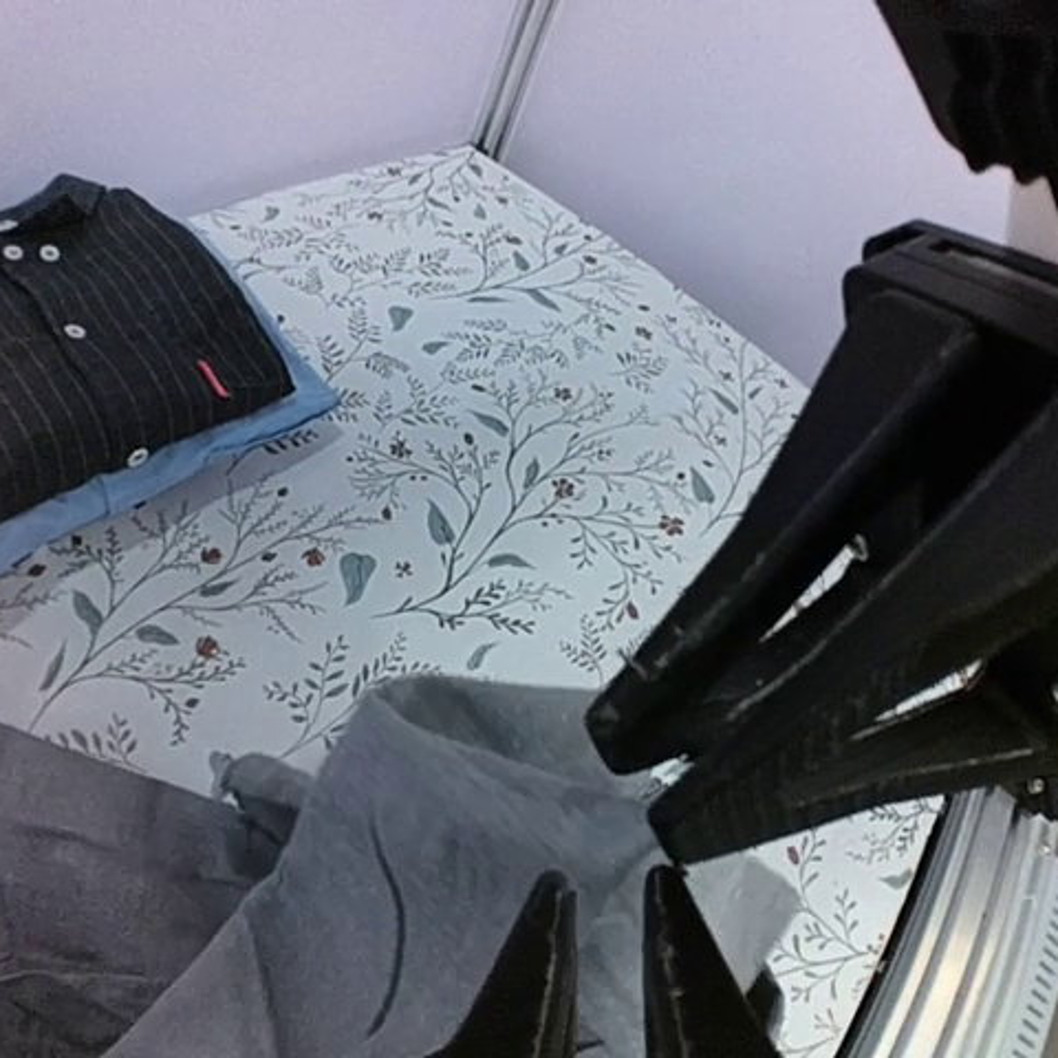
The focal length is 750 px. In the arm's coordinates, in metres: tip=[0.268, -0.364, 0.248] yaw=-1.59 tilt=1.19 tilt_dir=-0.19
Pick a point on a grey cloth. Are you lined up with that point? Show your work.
Grey cloth: pixel (73, 880)
Where the gripper would land if lowered vertically: (388, 994)
Offset right in the picture ~ -0.132 m
Offset up in the picture ~ 0.014 m
Picture right, in the arm's axes = (cos(yaw), sin(yaw)) = (cos(-1.59), sin(-1.59)) = (-0.019, -1.000)
Picture up, in the arm's axes = (-sin(yaw), cos(yaw)) = (1.000, -0.019)
Move = offset right * picture right + offset up * picture up = -0.132 * (-0.019, -1.000) + 0.014 * (1.000, -0.019) = (0.017, 0.132) m
Goal = tip + move = (0.268, -0.364) + (0.017, 0.132) = (0.285, -0.232) m
Length of the move = sqrt(0.017**2 + 0.132**2) = 0.133 m
Lined up (within 0.02 m)? 0.133 >= 0.02, so no
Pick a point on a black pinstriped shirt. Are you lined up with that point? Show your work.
Black pinstriped shirt: pixel (82, 336)
Where the gripper would land if lowered vertically: (388, 994)
Offset right in the picture ~ -0.214 m
Offset up in the picture ~ 0.240 m
Picture right, in the arm's axes = (cos(yaw), sin(yaw)) = (cos(-1.59), sin(-1.59)) = (-0.019, -1.000)
Picture up, in the arm's axes = (-sin(yaw), cos(yaw)) = (1.000, -0.019)
Move = offset right * picture right + offset up * picture up = -0.214 * (-0.019, -1.000) + 0.240 * (1.000, -0.019) = (0.244, 0.209) m
Goal = tip + move = (0.268, -0.364) + (0.244, 0.209) = (0.512, -0.155) m
Length of the move = sqrt(0.244**2 + 0.209**2) = 0.321 m
Lined up (within 0.02 m)? 0.321 >= 0.02, so no
